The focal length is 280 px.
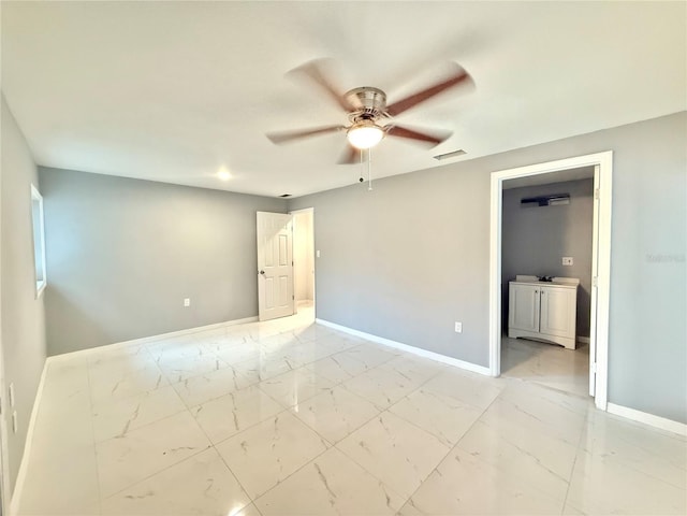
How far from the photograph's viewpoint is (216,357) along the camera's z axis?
346 centimetres

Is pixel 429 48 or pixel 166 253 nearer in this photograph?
pixel 429 48

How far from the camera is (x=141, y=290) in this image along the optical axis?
3936mm

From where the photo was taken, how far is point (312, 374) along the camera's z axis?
2988 mm

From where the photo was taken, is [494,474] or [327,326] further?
[327,326]

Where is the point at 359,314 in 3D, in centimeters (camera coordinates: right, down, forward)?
(24, 86, 431)

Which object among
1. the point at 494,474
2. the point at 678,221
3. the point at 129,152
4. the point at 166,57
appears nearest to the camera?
the point at 166,57

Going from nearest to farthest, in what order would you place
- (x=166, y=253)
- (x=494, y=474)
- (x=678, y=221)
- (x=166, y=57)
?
(x=166, y=57)
(x=494, y=474)
(x=678, y=221)
(x=166, y=253)

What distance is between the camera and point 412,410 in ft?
7.70

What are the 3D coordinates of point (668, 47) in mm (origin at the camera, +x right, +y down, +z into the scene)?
(1541, -996, 1346)

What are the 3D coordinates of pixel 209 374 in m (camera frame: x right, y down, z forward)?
(-1.41, 1.23, 2.99)

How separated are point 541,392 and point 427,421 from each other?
4.11 ft

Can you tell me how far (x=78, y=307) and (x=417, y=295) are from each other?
13.7 feet

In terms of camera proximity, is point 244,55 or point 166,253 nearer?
point 244,55

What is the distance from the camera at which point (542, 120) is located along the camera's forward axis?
2.11 meters

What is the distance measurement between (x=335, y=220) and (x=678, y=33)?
3.71m

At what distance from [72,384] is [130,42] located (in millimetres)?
3155

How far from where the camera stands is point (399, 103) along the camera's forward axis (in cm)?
160

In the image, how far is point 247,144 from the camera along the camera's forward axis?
2.55 metres

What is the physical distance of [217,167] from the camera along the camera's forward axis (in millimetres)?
3260

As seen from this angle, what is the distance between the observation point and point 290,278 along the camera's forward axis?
18.4 feet

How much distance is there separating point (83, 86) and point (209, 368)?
2.68 meters

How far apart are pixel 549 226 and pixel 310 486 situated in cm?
445
